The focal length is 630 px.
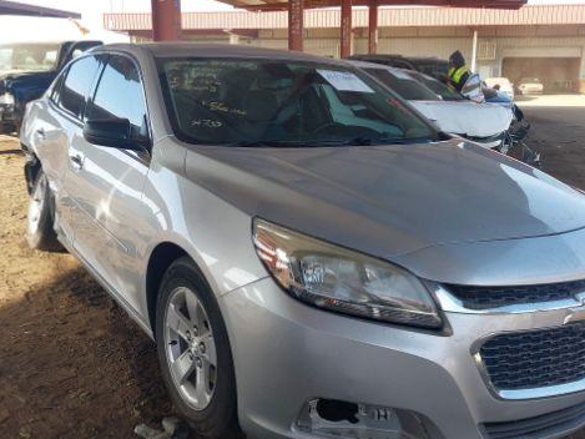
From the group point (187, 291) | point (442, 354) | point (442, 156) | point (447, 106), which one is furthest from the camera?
point (447, 106)

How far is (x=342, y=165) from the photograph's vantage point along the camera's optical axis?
271 cm

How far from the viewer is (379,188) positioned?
2.42 metres

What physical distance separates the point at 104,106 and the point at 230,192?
1.60 meters

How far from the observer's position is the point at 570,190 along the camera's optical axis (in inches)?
114

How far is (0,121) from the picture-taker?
9.50 m

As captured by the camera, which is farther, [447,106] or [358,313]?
[447,106]

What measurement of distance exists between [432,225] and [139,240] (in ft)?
4.27

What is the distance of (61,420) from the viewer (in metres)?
2.72

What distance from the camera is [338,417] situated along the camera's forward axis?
201 cm

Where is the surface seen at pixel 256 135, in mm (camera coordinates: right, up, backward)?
(-172, 402, -3029)

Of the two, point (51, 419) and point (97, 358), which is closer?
point (51, 419)

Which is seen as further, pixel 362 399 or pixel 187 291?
pixel 187 291

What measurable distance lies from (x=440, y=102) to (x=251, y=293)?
5.77 metres

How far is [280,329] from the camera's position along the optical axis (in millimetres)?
1963

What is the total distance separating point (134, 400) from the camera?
287cm

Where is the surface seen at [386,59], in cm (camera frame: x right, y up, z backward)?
(170, 290, -1146)

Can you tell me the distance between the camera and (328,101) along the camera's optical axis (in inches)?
140

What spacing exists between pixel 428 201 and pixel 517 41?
44284mm

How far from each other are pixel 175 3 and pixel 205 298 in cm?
762

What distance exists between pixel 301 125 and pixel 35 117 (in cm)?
256

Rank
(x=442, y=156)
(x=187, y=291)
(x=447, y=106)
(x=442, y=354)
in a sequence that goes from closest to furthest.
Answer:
(x=442, y=354) → (x=187, y=291) → (x=442, y=156) → (x=447, y=106)

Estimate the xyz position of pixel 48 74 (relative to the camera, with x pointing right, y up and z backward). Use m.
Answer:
(-3.77, 2.24, -9.95)
